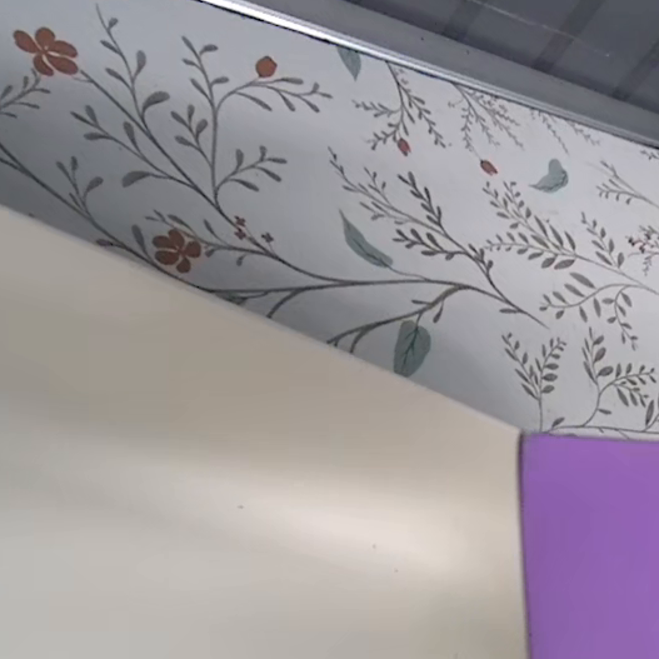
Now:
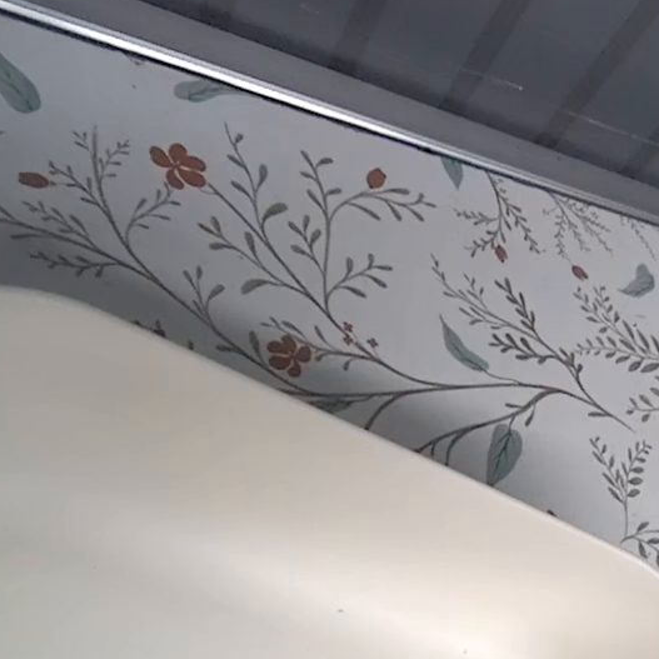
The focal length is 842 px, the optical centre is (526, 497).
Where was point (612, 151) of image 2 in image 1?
[522, 44]
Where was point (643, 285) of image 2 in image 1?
[556, 181]
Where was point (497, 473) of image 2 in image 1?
[405, 368]
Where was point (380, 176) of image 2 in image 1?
[271, 65]
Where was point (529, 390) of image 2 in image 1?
[437, 287]
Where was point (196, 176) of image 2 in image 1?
[67, 63]
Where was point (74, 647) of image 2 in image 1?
out of view
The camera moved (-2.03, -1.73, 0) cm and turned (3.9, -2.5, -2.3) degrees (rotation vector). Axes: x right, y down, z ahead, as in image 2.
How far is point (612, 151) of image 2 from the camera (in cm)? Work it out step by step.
Match in image 1: (522, 44)
Lens distortion: small, but non-square pixels can throw off triangulation
Depth by eye ≈ 46.0 cm
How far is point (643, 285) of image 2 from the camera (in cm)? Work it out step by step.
Match in image 1: (556, 181)
Lens distortion: small, but non-square pixels can throw off triangulation
Depth by eye ≈ 42.5 cm
